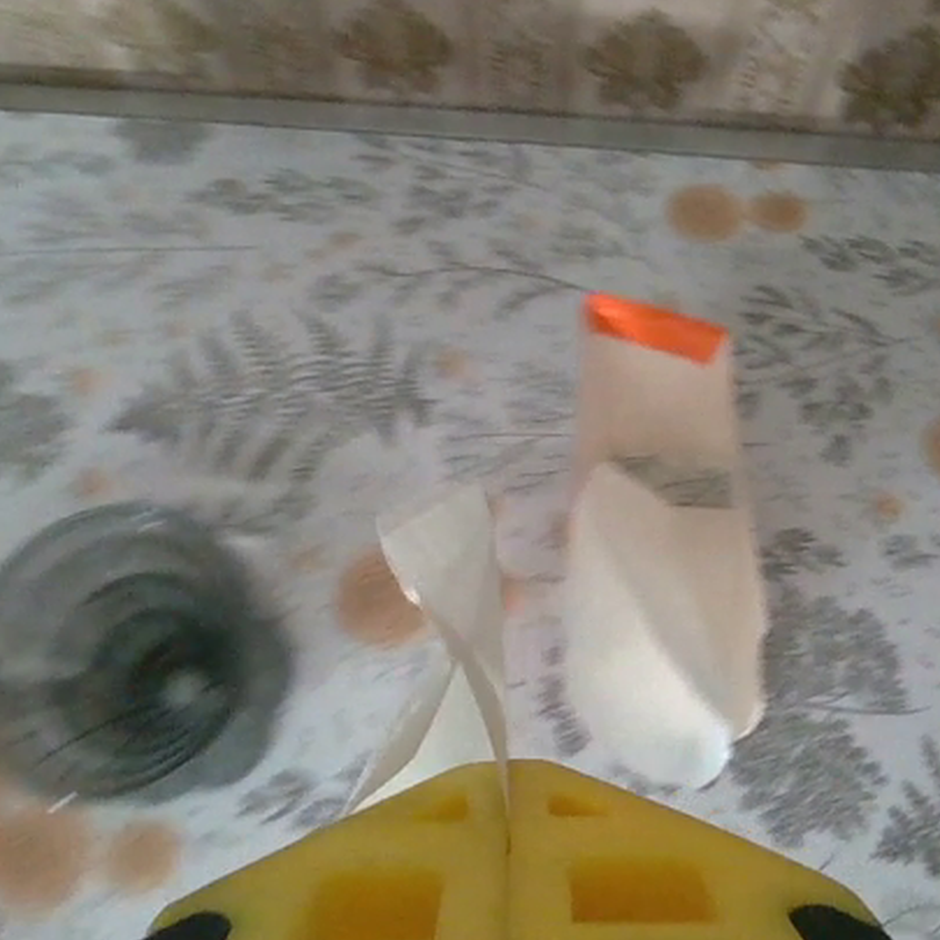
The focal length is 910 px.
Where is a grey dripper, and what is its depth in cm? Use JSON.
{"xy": [131, 648], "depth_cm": 35.5}
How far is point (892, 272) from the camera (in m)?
0.473
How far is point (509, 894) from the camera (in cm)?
6.5
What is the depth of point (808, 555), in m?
0.409
